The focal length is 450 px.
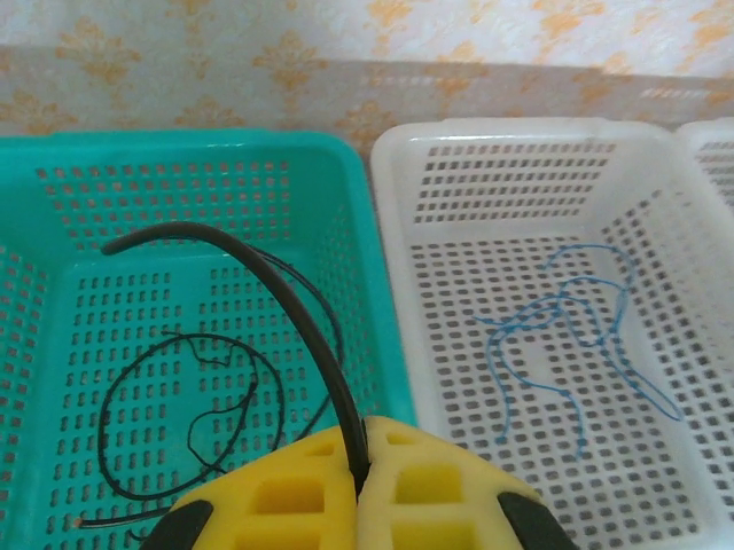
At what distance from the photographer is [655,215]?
375 millimetres

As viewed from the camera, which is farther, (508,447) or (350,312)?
(508,447)

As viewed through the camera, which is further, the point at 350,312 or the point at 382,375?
the point at 350,312

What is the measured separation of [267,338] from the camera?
34.7 centimetres

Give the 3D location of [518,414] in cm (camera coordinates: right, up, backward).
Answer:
(12.1, -10.6, -34.6)

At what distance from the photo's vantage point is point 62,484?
0.932 ft

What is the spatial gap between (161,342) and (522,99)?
382 millimetres

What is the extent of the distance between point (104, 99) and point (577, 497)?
481mm

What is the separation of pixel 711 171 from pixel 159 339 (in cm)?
51.5

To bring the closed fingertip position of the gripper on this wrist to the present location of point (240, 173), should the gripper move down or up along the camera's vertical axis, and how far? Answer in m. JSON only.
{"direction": "up", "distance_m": 0.108}

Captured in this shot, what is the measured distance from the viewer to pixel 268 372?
33.5cm

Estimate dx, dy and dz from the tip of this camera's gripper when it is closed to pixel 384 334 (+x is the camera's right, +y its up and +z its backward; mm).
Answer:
(12, 2, -161)

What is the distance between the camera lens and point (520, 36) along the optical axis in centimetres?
36.6

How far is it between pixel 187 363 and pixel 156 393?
0.094 ft

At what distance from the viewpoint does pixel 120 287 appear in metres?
0.35

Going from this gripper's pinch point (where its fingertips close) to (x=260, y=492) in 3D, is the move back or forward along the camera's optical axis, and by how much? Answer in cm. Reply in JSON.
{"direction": "back", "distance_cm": 2.7}

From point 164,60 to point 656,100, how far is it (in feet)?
1.50

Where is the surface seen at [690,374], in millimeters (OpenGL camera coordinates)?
(253, -75, -344)

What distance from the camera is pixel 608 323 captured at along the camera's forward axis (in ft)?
1.28

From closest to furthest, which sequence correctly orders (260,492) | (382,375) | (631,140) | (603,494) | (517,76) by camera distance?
(260,492) → (382,375) → (603,494) → (631,140) → (517,76)

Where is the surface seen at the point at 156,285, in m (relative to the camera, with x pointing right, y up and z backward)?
(-0.162, -0.008, -0.355)

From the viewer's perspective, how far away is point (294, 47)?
351 mm

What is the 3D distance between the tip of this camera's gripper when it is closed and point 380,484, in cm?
2.9

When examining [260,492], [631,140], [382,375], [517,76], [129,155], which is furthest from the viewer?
[517,76]

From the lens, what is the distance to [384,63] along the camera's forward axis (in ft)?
1.22

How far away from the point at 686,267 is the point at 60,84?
51.5cm

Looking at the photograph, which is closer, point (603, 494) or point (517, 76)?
point (603, 494)
